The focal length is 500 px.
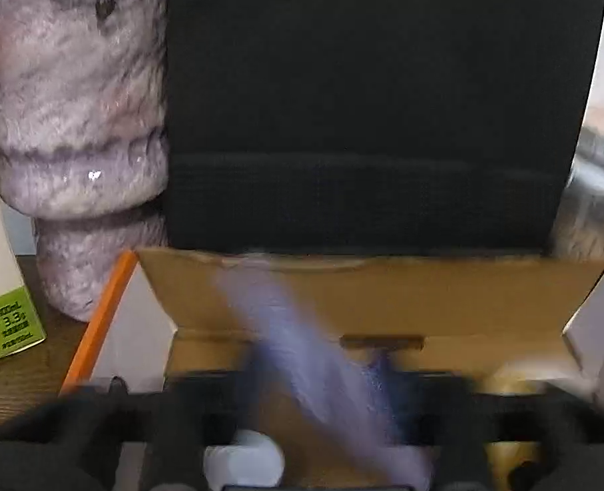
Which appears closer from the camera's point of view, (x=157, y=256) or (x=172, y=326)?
(x=157, y=256)

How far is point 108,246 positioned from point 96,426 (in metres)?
0.246

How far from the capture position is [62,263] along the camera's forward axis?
12.04 inches

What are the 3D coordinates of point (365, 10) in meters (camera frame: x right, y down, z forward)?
(0.033, -0.124, 0.241)

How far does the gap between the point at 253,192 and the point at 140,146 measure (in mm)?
73

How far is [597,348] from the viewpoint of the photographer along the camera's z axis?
0.297 m

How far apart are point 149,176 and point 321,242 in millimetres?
113

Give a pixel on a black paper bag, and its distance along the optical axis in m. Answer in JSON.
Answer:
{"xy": [383, 52], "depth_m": 0.254}

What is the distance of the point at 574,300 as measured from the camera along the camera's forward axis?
318mm

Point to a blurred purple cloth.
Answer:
(323, 365)

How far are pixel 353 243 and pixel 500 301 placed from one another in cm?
10.8

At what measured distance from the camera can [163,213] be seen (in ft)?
1.028

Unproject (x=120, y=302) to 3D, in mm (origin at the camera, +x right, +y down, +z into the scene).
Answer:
(-100, 31, 260)

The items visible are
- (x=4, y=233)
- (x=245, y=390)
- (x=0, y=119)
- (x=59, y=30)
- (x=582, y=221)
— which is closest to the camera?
(x=245, y=390)

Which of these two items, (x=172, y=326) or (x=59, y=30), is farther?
(x=172, y=326)

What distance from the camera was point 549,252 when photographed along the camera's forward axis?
0.323 metres

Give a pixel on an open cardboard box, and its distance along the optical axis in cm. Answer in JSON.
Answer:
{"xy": [377, 298], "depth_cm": 31.2}

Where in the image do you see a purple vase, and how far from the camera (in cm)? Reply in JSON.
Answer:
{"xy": [77, 132], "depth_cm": 24.4}

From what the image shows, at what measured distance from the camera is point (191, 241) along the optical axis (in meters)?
0.304

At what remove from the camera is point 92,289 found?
1.034 ft

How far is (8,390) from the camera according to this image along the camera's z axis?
0.894 ft
